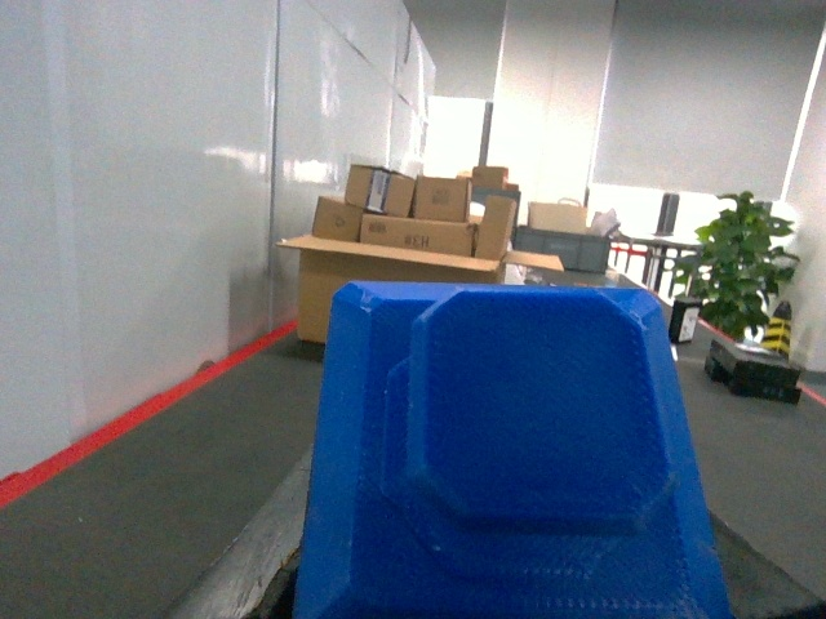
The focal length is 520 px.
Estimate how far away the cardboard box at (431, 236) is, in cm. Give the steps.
Actual span ≈ 26.0 cm
Edge pixels: (362, 230), (472, 240)
Span in pixels = √((472 − 362)² + (240 − 230)²) = 110 px
Distance = focal length × actual span / span in pixels = 520 × 26.0 / 110 = 122.9 cm
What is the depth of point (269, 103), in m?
1.189
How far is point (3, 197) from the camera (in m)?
0.597
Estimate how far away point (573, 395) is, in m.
0.064
